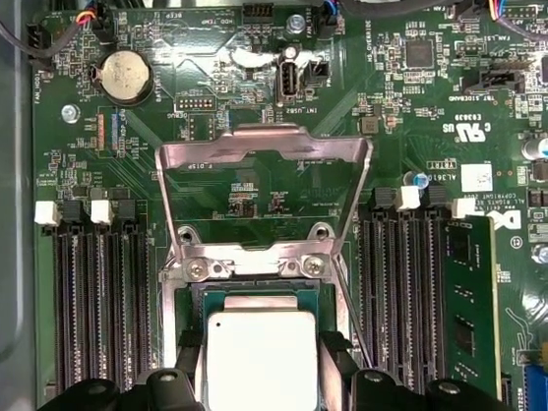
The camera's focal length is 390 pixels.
<question>If the camera turned toward the coin battery at x=127, y=75 and badly overshot, from which edge of the view would the coin battery at x=127, y=75 leave, right or left?</question>
<answer>right</answer>
<question>To push the coin battery at x=127, y=75 off the nearer of the photo's left and right edges, which side of it do I poke, left or right?</question>
<answer>right</answer>
